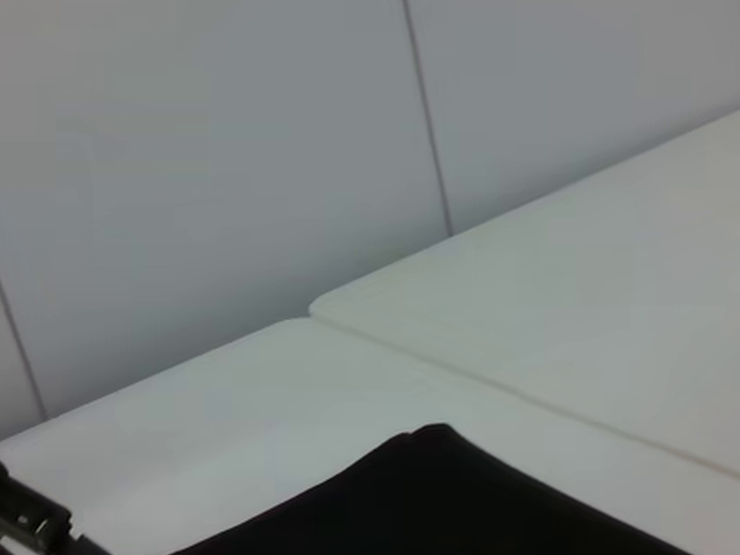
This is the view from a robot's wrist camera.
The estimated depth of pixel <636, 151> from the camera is 110cm.
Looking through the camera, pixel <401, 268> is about 93cm away.
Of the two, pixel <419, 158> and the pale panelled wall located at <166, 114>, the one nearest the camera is the pale panelled wall located at <166, 114>.
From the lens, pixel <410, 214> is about 98cm away.
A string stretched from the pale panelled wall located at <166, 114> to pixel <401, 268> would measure 24cm.
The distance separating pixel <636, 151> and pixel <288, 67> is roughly 39cm.
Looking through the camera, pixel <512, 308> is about 79cm away.
